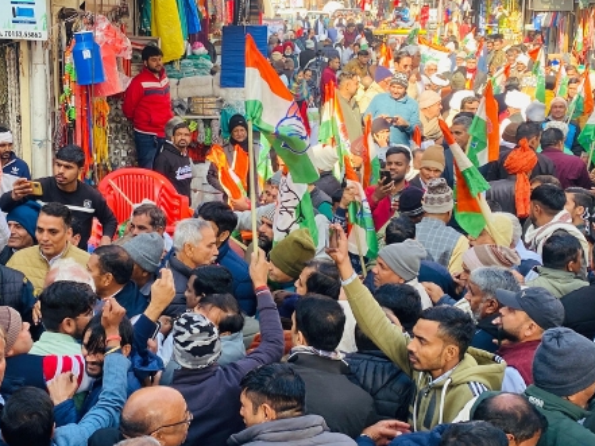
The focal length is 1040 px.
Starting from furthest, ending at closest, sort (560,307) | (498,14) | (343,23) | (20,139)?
(343,23), (498,14), (20,139), (560,307)

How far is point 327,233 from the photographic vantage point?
7.37m

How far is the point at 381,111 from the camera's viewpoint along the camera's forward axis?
11.5m

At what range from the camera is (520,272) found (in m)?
6.69

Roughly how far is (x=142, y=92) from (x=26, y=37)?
2.32 meters

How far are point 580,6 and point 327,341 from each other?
925 inches

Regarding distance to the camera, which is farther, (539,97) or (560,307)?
(539,97)

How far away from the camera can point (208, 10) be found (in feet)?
56.2

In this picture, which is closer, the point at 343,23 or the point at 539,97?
the point at 539,97

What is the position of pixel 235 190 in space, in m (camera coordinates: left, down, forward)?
(0.51, -0.27, 8.56)

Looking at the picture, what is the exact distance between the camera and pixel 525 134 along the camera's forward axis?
9248mm

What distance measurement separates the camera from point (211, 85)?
12.9 metres

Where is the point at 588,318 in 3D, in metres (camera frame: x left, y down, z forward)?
(-1.54, 0.51, 5.58)

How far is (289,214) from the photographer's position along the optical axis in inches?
283

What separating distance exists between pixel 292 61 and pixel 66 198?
45.6ft

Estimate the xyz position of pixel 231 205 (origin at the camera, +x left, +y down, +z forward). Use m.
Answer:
(0.54, -0.14, 8.49)

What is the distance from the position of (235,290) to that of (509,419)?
8.68 ft

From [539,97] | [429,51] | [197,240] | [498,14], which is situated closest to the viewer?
[197,240]

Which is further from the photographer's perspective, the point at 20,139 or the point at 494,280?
the point at 20,139

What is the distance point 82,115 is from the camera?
35.1 feet

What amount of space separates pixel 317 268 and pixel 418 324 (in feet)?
4.61

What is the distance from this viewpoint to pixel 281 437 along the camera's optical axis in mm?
3740

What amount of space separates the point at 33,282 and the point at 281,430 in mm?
2843
